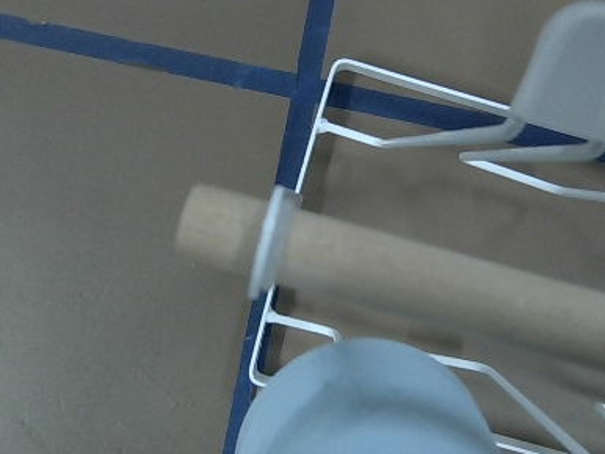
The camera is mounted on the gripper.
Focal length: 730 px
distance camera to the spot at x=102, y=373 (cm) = 30
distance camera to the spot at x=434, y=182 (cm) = 29
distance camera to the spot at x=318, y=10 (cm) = 29
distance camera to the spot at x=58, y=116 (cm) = 30
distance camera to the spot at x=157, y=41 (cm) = 30
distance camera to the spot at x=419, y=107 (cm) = 29
